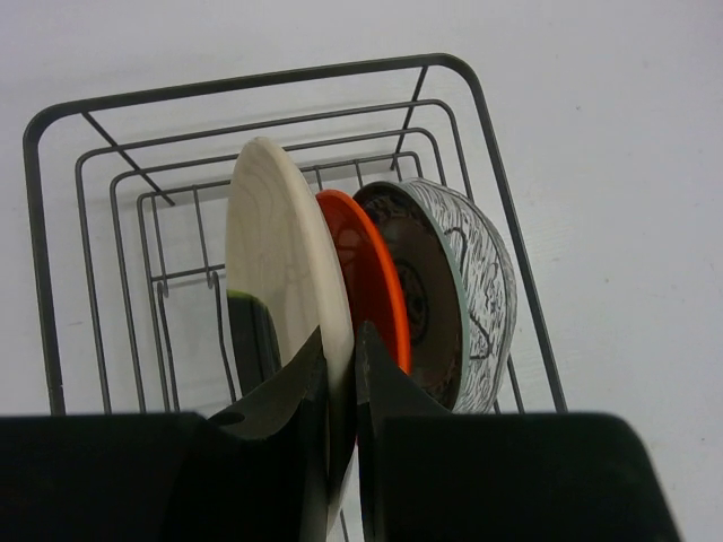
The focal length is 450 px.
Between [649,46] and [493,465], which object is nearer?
[493,465]

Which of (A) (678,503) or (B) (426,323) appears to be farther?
(A) (678,503)

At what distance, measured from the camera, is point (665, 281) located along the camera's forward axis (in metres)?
0.37

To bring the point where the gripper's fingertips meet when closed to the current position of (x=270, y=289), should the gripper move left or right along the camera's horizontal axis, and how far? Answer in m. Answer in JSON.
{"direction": "left", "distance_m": 0.038}

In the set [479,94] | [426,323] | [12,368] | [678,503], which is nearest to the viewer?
[426,323]

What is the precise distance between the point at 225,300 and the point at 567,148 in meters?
0.31

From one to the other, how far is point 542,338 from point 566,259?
0.497ft

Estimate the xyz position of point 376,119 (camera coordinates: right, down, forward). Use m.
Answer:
(0.011, -0.128, 0.369)

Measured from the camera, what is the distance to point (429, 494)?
30mm

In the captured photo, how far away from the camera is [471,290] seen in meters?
0.21

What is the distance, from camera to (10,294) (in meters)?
0.32

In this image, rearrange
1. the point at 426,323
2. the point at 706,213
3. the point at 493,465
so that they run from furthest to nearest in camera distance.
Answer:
the point at 706,213 → the point at 426,323 → the point at 493,465

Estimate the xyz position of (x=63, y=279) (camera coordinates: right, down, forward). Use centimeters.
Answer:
(-22.1, 0.4, 32.5)

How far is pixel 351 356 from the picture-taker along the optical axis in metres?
0.12

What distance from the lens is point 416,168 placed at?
0.36m

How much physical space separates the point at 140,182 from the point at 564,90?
0.36m

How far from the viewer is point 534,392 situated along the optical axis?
1.141 ft

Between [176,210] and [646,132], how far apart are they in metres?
0.41

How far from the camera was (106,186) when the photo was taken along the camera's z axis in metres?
0.34

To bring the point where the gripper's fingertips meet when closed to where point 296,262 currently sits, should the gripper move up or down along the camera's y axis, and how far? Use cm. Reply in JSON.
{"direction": "up", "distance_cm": 2.4}

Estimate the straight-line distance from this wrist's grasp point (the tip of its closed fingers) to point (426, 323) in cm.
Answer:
9.4

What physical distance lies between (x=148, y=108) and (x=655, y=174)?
1.416 feet

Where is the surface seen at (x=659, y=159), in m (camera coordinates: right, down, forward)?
(0.262, -0.102, 0.392)

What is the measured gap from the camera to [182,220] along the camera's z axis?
34.0 centimetres

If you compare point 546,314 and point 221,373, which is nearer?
point 221,373

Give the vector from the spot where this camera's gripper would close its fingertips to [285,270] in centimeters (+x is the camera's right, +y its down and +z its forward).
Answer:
(-2.8, -2.1, 3.8)

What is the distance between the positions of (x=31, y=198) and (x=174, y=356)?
0.14 m
